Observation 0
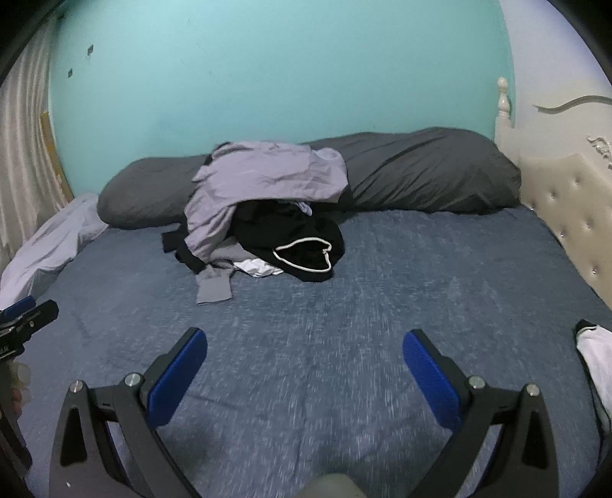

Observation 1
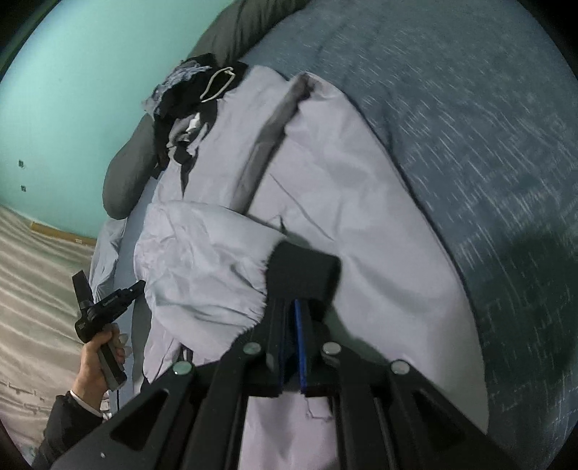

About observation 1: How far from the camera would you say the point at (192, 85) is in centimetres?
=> Approximately 49.9 centimeters
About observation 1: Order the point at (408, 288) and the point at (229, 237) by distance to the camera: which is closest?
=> The point at (408, 288)
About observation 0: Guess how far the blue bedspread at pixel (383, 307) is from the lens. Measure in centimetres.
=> Approximately 42.0 centimeters
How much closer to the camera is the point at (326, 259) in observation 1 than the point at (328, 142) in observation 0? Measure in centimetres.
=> 65.3 centimeters
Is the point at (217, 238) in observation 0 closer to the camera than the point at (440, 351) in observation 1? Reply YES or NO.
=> NO
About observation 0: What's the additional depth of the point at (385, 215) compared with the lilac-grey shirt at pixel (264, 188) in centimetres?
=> Approximately 15.3 centimeters
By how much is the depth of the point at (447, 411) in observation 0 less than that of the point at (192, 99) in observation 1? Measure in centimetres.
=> 43.8 centimeters
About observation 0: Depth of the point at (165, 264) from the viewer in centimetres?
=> Approximately 59.5 centimeters
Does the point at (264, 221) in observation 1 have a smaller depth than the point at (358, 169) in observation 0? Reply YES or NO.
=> YES
